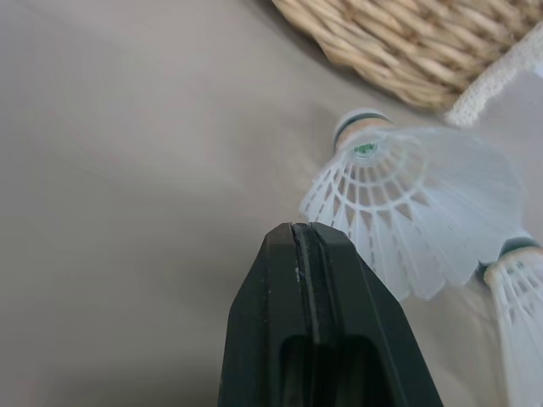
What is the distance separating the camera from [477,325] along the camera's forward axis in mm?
135

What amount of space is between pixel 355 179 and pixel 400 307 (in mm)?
84

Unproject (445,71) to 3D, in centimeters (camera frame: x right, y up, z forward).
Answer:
(8.5, 6.5, 16.2)

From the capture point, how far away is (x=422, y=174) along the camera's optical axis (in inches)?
5.83

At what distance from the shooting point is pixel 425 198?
146mm

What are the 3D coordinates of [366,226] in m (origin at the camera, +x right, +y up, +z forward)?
(0.038, -0.010, 0.138)

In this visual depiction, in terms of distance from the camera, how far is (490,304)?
0.454ft

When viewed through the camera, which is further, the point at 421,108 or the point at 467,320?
the point at 421,108

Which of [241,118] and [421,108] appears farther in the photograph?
[421,108]

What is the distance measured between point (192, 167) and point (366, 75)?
10.4 cm

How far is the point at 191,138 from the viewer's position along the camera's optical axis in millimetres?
114

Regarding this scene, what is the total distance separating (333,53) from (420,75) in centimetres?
4.5

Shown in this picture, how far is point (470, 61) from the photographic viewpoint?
15.9cm

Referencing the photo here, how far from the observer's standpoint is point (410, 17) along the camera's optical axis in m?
0.149

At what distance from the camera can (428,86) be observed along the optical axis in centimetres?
16.7

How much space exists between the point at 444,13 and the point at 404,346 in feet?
0.486

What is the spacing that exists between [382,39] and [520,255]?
115 mm

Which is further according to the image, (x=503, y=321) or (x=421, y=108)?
(x=421, y=108)

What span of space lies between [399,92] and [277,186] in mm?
92

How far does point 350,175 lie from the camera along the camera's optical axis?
0.141 metres

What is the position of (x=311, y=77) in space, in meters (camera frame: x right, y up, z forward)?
(0.020, 0.065, 0.172)
